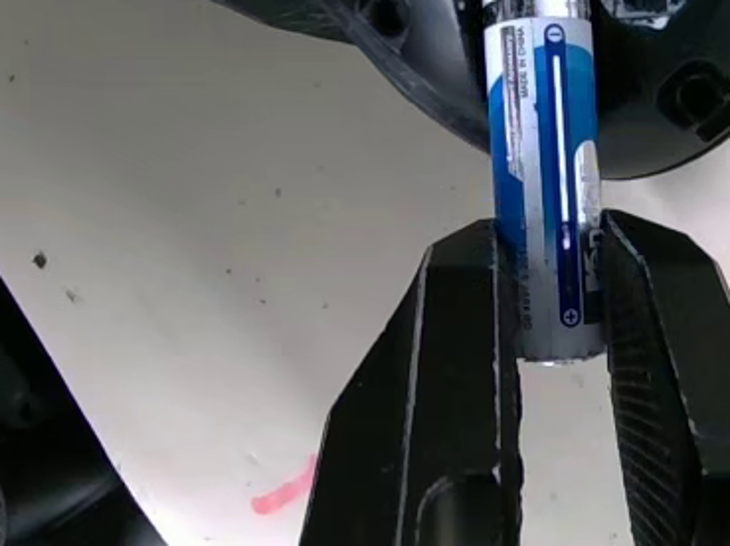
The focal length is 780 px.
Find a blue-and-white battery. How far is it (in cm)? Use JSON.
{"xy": [537, 8], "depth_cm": 9.2}
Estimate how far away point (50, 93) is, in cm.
15.9
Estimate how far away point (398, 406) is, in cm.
6.6
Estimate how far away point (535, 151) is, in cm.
9.2
